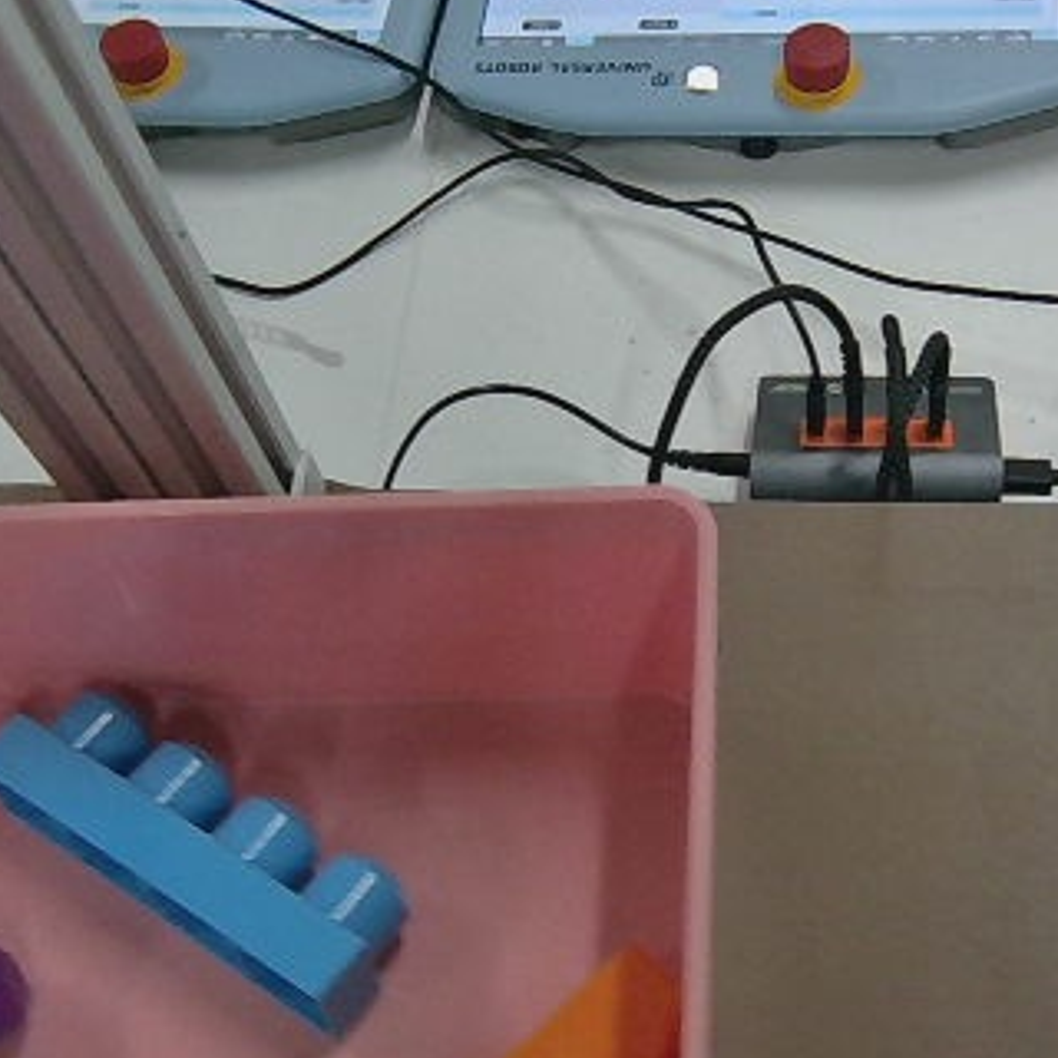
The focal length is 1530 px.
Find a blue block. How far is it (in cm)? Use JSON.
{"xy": [123, 805], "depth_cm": 41.1}
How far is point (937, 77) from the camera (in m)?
0.66
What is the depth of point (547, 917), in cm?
41.8
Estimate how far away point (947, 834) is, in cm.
42.3
